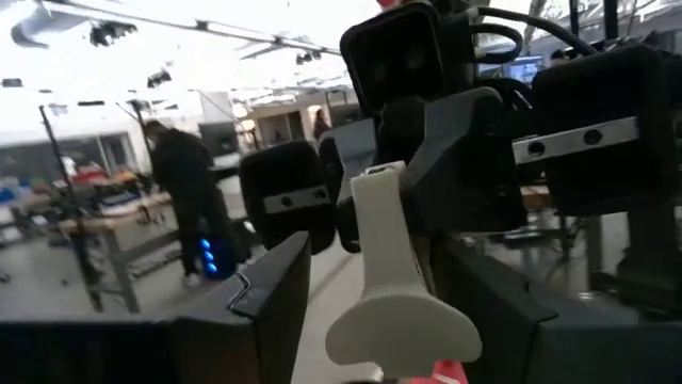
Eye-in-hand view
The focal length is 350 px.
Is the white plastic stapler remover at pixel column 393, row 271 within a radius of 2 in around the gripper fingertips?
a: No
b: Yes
b
